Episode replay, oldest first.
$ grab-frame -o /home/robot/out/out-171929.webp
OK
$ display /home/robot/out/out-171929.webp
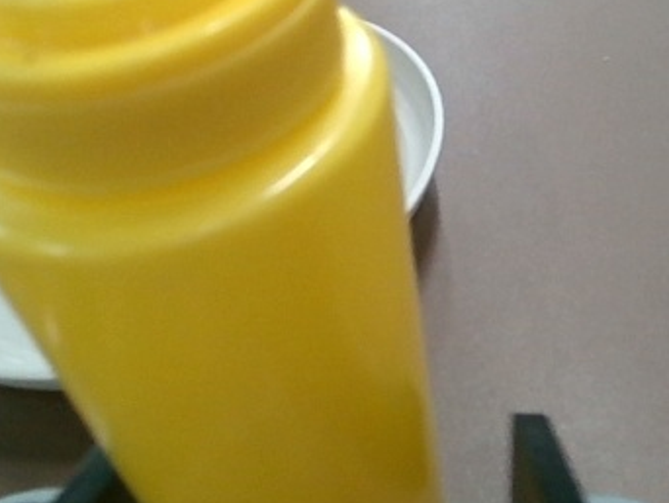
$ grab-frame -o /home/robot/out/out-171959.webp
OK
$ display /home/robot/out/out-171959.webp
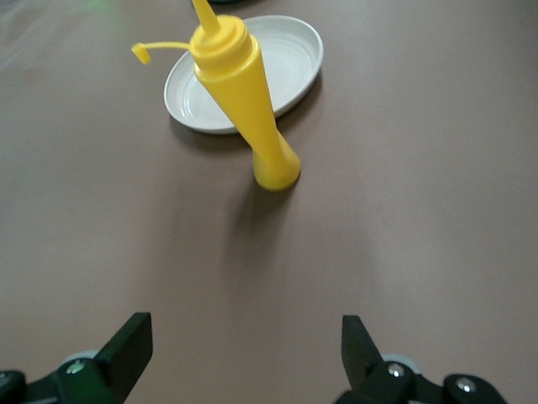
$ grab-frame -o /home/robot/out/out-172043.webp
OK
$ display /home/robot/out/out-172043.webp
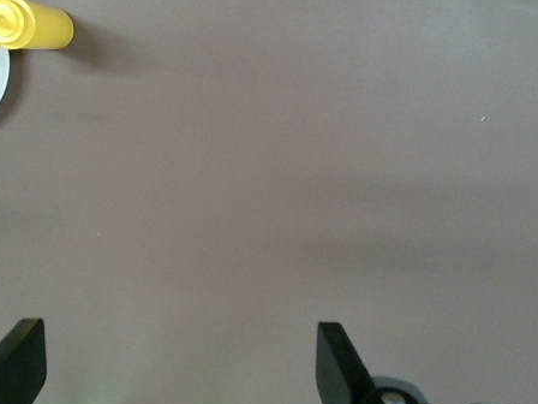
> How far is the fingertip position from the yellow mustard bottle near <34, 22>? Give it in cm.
roughly 35.6 cm
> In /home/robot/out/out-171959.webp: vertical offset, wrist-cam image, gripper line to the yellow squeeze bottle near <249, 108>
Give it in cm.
Moving 11.5 cm up aligns it.
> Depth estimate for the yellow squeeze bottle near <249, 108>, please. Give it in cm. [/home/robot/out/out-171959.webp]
21.5 cm, roughly.
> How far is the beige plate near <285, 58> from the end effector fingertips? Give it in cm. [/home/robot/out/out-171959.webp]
The fingertips are 33.3 cm from the beige plate near <285, 58>.
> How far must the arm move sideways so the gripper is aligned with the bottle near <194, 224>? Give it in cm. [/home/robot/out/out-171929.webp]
0.6 cm left, roughly.
